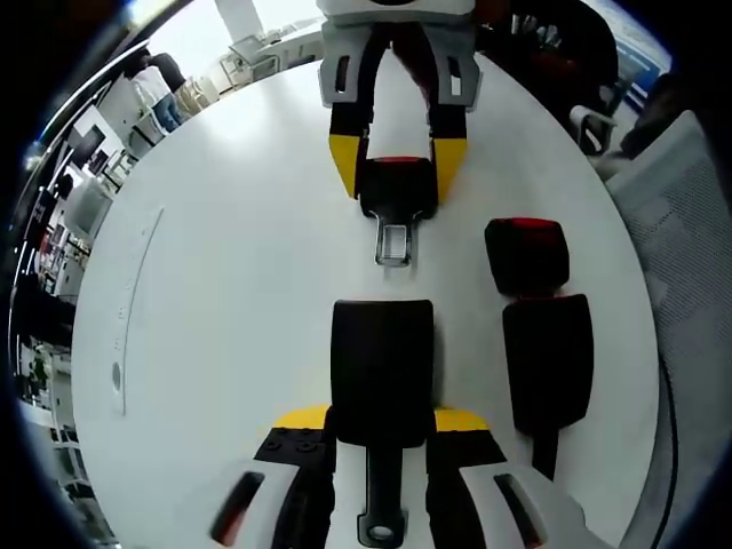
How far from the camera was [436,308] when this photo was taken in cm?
14.4

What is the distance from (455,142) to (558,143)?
18.9 cm

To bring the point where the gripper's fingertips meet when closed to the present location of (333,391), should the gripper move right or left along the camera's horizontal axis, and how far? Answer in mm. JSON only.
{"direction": "left", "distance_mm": 25}

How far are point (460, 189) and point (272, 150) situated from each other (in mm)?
210

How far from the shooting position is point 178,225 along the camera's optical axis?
215 millimetres

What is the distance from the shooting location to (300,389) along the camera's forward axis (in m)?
0.138

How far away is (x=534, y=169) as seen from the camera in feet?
0.563

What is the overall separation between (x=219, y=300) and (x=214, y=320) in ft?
0.057

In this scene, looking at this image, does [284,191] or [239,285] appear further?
[284,191]

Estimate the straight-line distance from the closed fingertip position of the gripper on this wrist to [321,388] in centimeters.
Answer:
4.3

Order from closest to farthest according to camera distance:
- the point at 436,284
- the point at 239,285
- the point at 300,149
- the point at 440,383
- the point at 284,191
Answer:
the point at 440,383 → the point at 436,284 → the point at 239,285 → the point at 284,191 → the point at 300,149

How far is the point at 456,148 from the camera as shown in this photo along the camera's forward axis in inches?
4.99

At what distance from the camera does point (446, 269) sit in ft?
0.497

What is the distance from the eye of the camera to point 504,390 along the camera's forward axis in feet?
0.400

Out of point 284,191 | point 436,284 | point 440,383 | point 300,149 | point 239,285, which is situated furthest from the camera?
point 300,149

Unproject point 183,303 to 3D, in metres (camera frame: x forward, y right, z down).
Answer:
(0.175, -0.183, 0.011)

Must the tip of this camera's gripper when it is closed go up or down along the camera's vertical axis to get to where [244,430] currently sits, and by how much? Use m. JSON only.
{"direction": "down", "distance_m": 0.040}

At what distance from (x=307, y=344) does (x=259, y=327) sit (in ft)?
0.134

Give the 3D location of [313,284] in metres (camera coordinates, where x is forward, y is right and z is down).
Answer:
(0.161, -0.043, -0.005)

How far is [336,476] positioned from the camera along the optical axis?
117mm

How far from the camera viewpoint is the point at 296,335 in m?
0.150

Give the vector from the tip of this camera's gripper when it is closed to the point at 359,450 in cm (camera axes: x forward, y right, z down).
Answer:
(0.6, -1.4, 3.5)

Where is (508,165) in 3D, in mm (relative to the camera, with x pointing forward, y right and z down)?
(176, 118, -114)

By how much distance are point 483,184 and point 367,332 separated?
0.151m

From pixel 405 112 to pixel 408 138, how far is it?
0.190 ft

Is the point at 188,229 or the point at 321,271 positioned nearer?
the point at 321,271

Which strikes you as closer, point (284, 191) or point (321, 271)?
point (321, 271)
